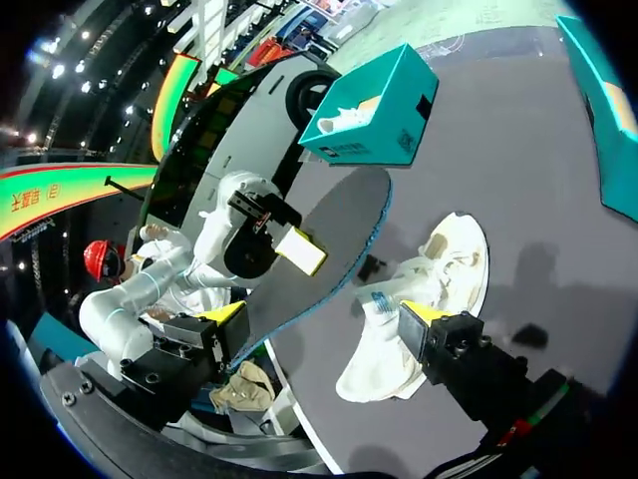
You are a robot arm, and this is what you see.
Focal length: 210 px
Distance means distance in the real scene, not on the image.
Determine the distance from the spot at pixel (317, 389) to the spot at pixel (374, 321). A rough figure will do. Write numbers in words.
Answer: Thirty-five centimetres.
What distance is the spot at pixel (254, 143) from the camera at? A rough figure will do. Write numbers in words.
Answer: Two hundred twenty-nine centimetres.
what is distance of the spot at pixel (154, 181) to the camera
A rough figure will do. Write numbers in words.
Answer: One hundred eighty-nine centimetres.
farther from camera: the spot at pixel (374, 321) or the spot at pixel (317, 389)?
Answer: The spot at pixel (317, 389).
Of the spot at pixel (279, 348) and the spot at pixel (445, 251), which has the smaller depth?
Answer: The spot at pixel (445, 251).
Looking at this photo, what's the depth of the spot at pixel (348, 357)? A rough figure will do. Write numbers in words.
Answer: Thirty-five centimetres.
